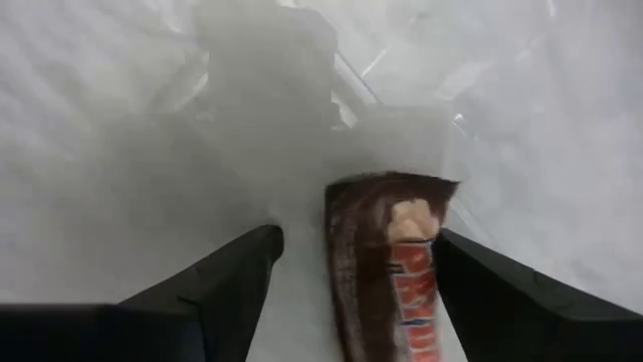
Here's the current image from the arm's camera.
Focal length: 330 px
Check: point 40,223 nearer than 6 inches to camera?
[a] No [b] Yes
b
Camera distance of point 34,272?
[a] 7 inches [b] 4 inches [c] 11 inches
b
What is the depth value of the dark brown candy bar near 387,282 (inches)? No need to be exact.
4 inches
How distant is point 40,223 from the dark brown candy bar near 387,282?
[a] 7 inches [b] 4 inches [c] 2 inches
b
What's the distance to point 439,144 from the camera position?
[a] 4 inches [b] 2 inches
a
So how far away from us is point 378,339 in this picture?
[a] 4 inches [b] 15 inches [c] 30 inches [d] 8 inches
a
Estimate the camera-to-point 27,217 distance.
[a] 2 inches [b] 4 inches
b
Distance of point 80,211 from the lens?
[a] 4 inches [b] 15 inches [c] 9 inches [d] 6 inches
a
